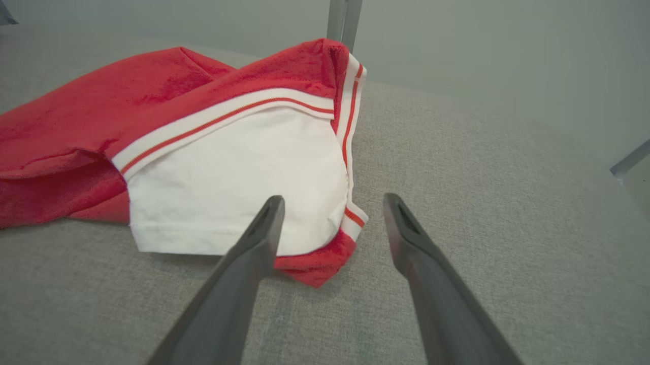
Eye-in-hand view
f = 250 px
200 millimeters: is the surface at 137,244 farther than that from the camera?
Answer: no
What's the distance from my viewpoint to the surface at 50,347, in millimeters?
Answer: 126 millimeters
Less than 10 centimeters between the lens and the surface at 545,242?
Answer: no
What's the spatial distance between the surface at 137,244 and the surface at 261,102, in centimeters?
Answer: 12 centimeters
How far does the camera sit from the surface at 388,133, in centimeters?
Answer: 28 centimeters
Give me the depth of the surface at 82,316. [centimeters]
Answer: 14 centimeters
